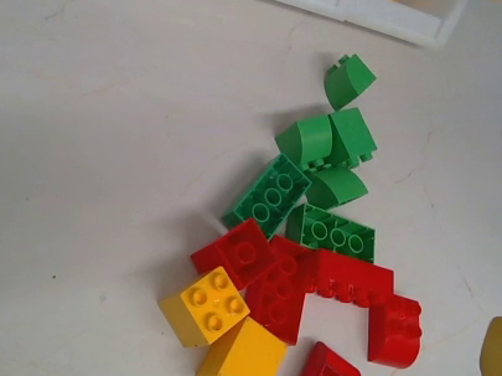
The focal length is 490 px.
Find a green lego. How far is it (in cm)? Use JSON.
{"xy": [273, 195], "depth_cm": 33.2}
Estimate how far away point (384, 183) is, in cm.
41.4
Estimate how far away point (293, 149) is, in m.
0.362
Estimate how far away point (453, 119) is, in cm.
48.9
